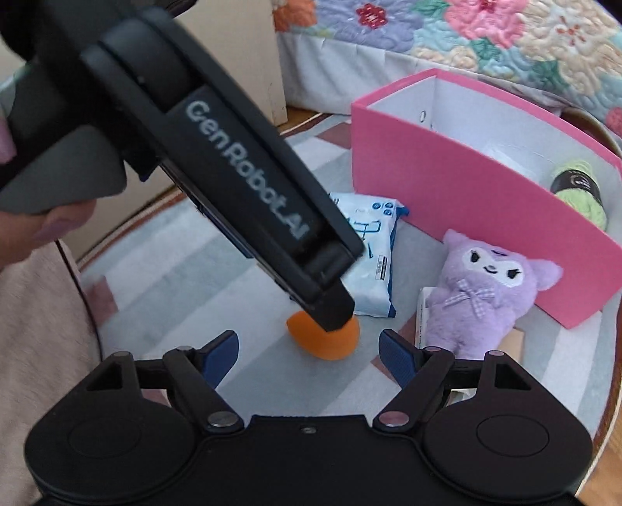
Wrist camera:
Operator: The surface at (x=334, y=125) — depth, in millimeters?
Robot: About 420 millimeters.
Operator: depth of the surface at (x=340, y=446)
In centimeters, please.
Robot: About 5.1 centimeters.
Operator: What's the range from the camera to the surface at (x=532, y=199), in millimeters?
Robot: About 156 millimeters.
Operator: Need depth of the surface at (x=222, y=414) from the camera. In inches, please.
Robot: About 2.3 inches.
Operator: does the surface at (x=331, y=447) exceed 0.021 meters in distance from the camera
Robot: Yep.
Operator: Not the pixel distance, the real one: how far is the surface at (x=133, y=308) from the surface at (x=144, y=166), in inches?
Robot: About 8.4 inches.
